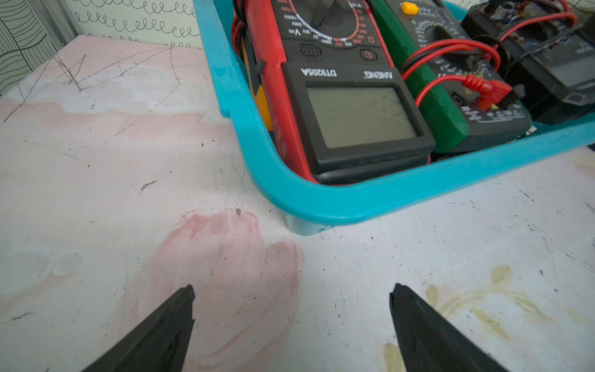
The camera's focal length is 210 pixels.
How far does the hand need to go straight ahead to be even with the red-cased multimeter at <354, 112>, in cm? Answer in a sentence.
The along-axis distance from the fingertips to the red-cased multimeter at <354, 112> works out to 4.9 centimetres.
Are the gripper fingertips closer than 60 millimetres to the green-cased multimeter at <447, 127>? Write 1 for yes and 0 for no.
0
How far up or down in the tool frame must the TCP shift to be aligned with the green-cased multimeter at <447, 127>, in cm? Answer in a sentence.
For the arm to point straight at the green-cased multimeter at <447, 127>, its up/down shift in gripper coordinates is 5.9 centimetres up.
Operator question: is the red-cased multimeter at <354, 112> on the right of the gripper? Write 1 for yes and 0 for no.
1
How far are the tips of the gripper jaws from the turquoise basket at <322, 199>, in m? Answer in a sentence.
Measured from the fingertips, the turquoise basket at <322, 199> is 0.052 metres away.
